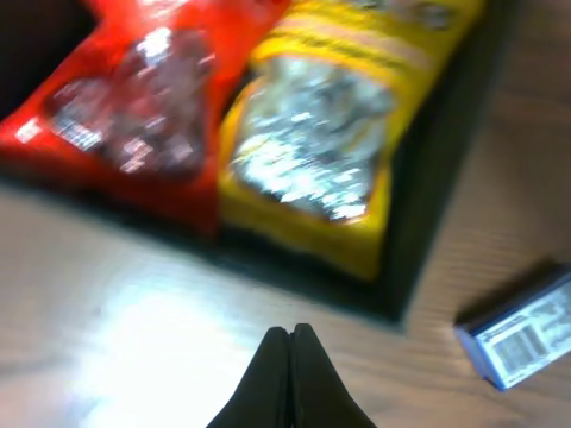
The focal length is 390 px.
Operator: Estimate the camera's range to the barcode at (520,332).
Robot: 0.210 m
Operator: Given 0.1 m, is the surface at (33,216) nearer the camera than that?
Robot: No
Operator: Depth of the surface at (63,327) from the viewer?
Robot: 0.226 m
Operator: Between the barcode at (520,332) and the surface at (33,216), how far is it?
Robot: 0.282 m
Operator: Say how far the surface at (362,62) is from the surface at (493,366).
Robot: 0.175 m
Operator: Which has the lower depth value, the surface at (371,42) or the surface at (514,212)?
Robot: The surface at (371,42)
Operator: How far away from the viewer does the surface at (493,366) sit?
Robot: 0.209 m
